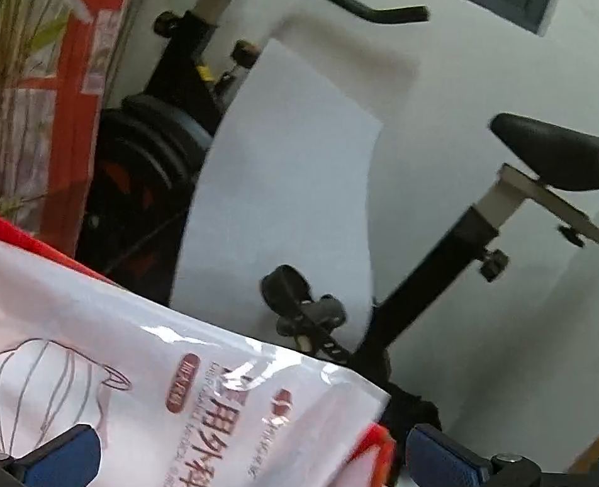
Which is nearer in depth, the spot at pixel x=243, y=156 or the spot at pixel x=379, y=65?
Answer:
spot at pixel x=243, y=156
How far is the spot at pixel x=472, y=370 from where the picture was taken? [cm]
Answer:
104.9
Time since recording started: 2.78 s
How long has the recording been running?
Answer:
The recording has been running for 2.78 s.
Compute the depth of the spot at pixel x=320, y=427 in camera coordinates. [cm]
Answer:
20.5
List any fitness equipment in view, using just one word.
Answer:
Bike
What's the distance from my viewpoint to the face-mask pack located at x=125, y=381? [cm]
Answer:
21.0
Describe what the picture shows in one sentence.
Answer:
A glossy white packet with reddish print is close to the camera, with gripper fingers at the bottom edge and an exercise bike, a curved white sheet and a pale wall behind it.
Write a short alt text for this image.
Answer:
A shiny white packet with a mask drawing and Chinese text sits in front of a black exercise bike.
